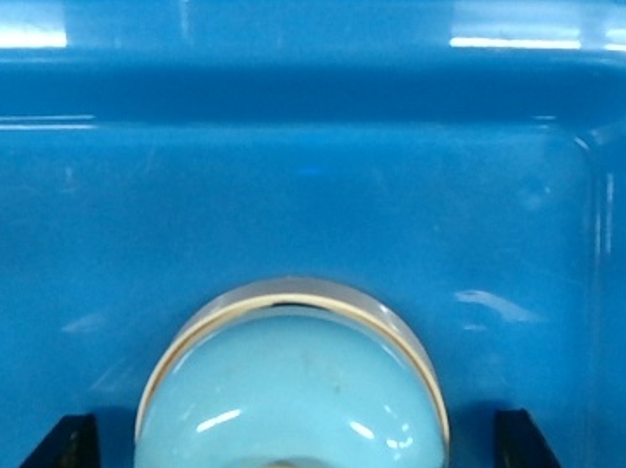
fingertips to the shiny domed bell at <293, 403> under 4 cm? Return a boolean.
False
